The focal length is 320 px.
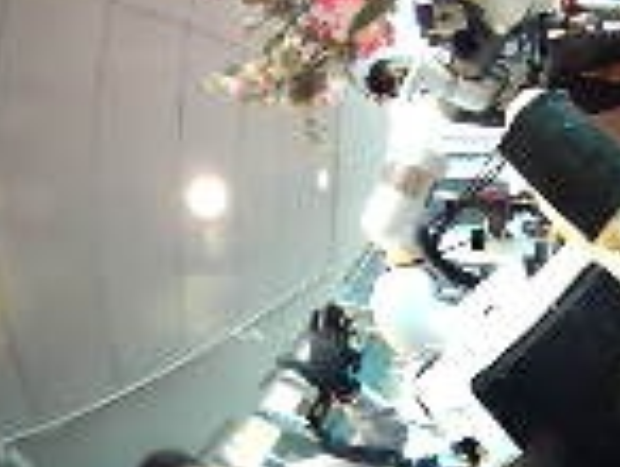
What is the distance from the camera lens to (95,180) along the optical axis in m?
1.508

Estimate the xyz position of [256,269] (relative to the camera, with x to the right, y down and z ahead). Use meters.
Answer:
(-0.445, 0.312, 2.794)

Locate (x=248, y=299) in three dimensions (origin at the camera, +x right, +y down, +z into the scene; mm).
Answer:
(-509, 556, 2753)

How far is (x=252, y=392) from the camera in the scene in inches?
118.29

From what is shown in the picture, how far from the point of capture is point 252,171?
8.381ft

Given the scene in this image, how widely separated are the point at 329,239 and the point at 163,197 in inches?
90.85

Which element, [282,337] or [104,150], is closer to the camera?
[104,150]

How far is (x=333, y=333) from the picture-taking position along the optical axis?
2.523 ft

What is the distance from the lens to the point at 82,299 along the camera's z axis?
1554 millimetres

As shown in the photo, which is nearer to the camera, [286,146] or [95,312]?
[95,312]

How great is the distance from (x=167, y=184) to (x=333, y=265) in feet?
8.440

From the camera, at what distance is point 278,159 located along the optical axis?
110.84 inches

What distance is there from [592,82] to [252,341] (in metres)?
2.994

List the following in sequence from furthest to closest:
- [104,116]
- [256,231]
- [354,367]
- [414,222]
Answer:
[256,231], [104,116], [354,367], [414,222]

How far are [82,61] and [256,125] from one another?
1421 millimetres

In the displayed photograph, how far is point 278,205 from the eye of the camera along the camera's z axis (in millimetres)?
2918

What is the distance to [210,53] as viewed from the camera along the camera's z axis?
1.942 meters

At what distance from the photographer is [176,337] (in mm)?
2152

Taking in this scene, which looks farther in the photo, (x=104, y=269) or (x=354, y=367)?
(x=104, y=269)

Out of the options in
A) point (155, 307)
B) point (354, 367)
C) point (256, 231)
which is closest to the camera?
point (354, 367)

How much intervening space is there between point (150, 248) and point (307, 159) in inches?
72.60

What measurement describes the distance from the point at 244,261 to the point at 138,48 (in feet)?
5.629

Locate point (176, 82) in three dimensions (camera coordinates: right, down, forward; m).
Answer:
(-0.863, -0.882, 1.785)
